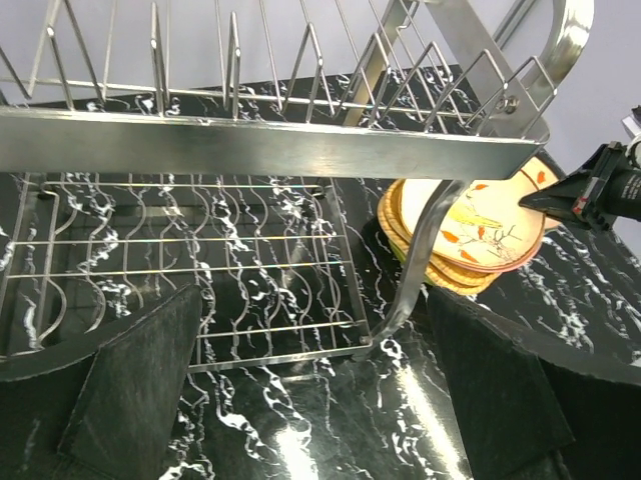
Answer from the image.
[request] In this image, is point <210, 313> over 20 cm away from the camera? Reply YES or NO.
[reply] YES.
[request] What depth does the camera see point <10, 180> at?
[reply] 50.5 cm.
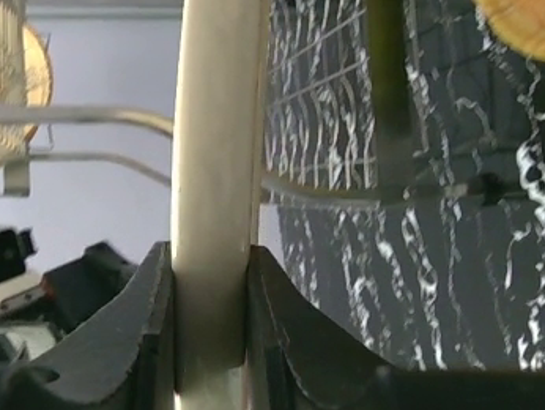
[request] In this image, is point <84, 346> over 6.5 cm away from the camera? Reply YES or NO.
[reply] YES.
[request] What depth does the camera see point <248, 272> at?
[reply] 12.1 cm.
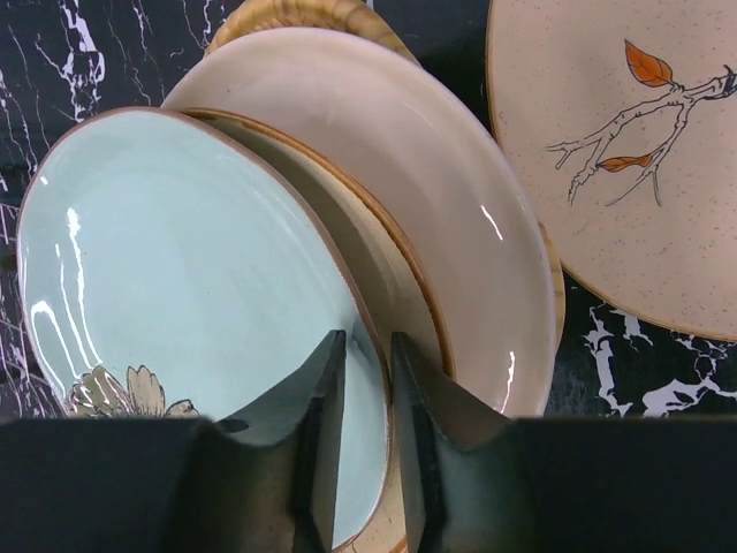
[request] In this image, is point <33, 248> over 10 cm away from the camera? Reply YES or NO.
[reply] YES.
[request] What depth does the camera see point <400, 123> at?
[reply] 12.7 cm.
